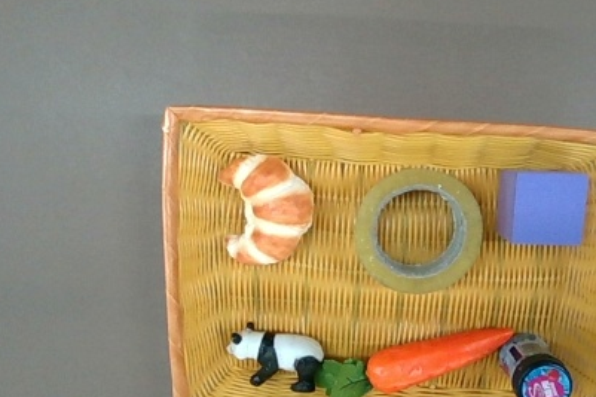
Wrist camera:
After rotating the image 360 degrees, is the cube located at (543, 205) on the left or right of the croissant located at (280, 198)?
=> Right.
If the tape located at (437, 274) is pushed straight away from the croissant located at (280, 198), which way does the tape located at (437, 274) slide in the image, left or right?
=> Right.
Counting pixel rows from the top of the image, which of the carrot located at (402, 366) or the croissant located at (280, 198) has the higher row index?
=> The carrot.
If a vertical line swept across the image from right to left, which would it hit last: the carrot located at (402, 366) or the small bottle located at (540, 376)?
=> The carrot.
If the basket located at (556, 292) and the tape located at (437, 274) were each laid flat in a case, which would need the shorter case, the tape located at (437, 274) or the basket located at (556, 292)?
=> The tape.
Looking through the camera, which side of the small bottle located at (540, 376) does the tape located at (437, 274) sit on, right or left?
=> Left.
